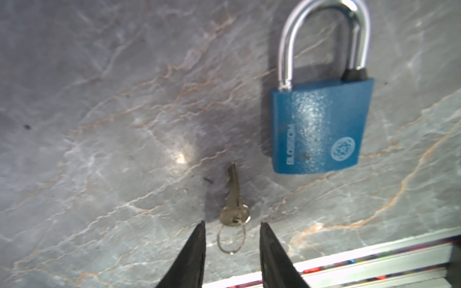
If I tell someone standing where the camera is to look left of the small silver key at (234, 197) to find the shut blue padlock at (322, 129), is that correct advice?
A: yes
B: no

B: no

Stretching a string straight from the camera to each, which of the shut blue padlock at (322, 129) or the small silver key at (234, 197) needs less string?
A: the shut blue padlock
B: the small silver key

A: the shut blue padlock

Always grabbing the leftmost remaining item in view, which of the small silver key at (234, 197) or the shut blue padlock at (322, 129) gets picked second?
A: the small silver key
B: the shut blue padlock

B: the shut blue padlock

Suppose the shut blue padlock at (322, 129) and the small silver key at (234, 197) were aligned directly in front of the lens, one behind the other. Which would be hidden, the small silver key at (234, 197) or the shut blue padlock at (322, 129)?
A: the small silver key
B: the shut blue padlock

A: the small silver key

